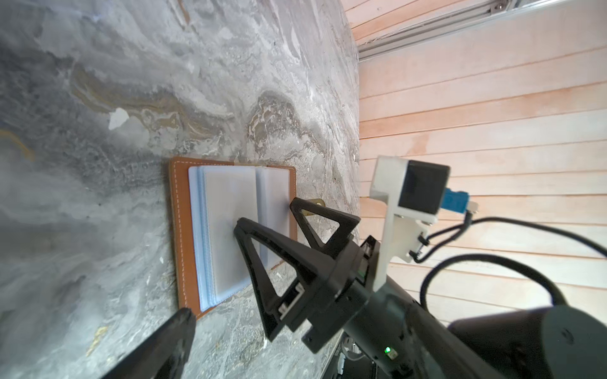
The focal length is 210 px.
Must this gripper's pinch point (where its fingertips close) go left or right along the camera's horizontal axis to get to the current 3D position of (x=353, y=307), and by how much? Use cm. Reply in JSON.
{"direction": "right", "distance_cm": 3.7}

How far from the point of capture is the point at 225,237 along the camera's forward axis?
16.5cm

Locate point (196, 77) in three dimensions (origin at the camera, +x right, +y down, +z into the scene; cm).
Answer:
(-7.3, -8.0, 15.5)

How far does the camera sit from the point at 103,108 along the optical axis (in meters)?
0.108

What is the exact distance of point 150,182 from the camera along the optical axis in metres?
0.127

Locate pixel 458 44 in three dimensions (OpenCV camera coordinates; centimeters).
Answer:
(45.8, -40.1, 60.1)

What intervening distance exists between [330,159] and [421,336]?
35.4 cm

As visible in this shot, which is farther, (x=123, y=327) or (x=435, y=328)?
(x=123, y=327)

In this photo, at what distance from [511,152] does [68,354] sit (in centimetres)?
83.4

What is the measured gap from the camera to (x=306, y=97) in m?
0.320

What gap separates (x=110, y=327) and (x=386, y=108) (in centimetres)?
77.2

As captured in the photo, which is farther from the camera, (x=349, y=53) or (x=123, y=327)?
(x=349, y=53)

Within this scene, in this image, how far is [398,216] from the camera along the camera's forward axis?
5.95 inches

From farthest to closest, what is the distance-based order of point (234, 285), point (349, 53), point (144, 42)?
point (349, 53)
point (234, 285)
point (144, 42)

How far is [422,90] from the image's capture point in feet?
2.118

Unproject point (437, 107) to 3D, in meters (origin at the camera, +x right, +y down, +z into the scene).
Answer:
(0.417, -0.244, 0.630)

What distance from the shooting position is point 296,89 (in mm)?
290

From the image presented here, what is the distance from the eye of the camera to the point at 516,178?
21.98 inches

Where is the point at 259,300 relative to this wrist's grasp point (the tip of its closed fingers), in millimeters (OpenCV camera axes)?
(-26, 19, 58)

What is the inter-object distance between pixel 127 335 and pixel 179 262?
0.135 feet

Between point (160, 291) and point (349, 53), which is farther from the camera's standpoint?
point (349, 53)

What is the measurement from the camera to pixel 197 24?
6.15 inches

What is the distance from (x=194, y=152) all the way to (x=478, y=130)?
0.738 m

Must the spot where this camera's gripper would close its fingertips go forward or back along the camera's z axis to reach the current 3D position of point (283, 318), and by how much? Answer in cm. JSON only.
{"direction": "forward", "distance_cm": 4.3}

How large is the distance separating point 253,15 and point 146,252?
22.2 cm

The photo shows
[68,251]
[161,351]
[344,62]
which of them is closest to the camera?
[161,351]

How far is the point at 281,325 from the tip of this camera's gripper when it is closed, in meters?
0.053
